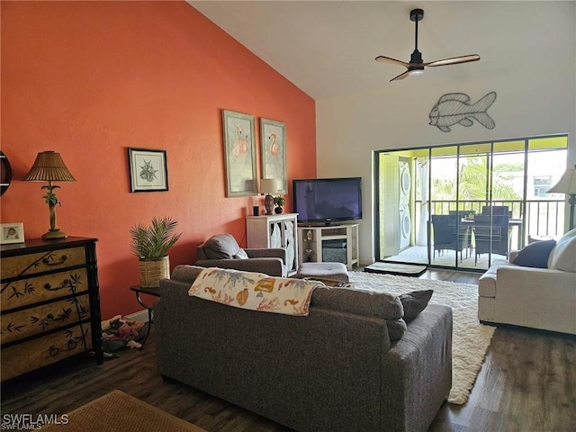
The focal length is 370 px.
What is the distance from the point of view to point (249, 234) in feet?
16.9

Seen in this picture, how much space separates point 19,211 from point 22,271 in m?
0.69

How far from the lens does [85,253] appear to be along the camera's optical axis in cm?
281

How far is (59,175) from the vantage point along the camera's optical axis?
2.83m

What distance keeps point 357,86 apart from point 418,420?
5.08 metres

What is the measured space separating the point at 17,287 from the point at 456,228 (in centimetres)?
549

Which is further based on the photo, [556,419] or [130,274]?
[130,274]

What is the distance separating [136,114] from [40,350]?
2.28m

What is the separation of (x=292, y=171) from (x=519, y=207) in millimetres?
3337

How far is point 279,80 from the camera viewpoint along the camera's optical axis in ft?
18.6

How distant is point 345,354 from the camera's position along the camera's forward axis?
5.82ft

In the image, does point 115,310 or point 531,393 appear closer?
point 531,393

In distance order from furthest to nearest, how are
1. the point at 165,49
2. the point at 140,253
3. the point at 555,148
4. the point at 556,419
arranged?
the point at 555,148, the point at 165,49, the point at 140,253, the point at 556,419

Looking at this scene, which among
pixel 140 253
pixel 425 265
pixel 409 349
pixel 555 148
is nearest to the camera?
pixel 409 349

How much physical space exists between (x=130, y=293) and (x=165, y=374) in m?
1.43

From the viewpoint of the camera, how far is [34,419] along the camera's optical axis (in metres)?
2.25

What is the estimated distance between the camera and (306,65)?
5402 millimetres

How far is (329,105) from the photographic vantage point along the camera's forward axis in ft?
21.0

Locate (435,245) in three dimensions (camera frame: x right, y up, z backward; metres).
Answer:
(2.37, -0.47, -6.00)

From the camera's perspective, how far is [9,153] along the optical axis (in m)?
2.85

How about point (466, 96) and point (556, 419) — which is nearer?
point (556, 419)

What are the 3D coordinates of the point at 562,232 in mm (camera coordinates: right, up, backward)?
(3561, -216, -4848)

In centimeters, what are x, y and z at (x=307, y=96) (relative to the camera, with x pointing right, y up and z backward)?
(33, 202, -632)
